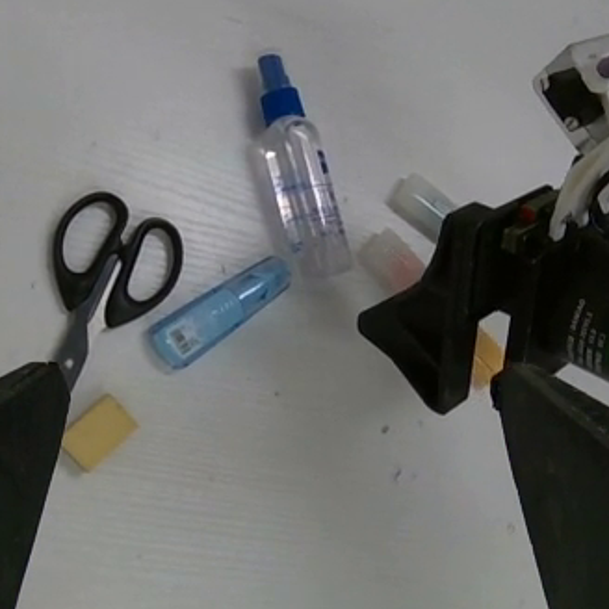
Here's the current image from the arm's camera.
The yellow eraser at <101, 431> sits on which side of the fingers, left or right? Left.
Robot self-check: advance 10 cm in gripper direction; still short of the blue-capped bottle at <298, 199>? Yep.
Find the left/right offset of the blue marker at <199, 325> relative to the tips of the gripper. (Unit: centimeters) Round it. Left by 5 cm.
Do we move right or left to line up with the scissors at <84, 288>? Left.
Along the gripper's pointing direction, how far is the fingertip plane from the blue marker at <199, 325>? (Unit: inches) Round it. 5 in.
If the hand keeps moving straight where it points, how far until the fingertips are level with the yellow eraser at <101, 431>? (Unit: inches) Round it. 3 in.
